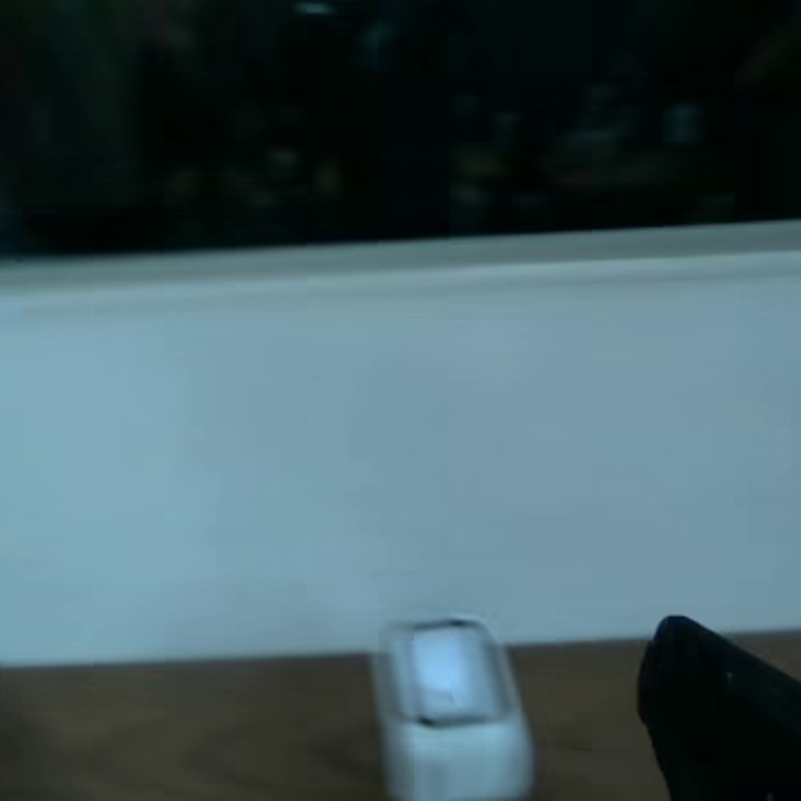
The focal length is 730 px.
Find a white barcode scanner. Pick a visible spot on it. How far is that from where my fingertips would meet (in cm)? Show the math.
Where the fingertips would meet: pixel (305, 657), depth ~ 9.5 cm
White barcode scanner: pixel (457, 748), depth ~ 52.1 cm
Ahead = object depth - fingertip depth = 52.1 - 9.5 = 42.6 cm
Right of the fingertips ~ 10.6 cm
Down from the fingertips ~ 21.8 cm
Straight-line distance = sqrt(ahead**2 + right**2 + down**2) = sqrt(42.6**2 + 10.6**2 + 21.8**2) = 49.0 cm
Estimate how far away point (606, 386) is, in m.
0.554
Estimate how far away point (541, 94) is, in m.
0.511
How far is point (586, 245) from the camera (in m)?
0.527
